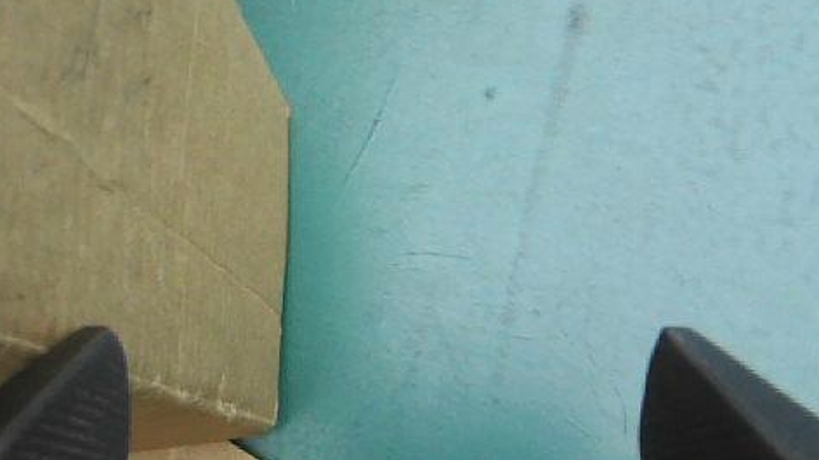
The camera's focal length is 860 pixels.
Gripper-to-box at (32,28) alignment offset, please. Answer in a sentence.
In its own frame, the gripper should go toward the box at (32,28) by 1.9 inches left and 1.9 inches up.

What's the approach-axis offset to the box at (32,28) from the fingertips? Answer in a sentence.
Only counting the approach direction, the box at (32,28) is forward of the fingertip plane by 0.5 inches.

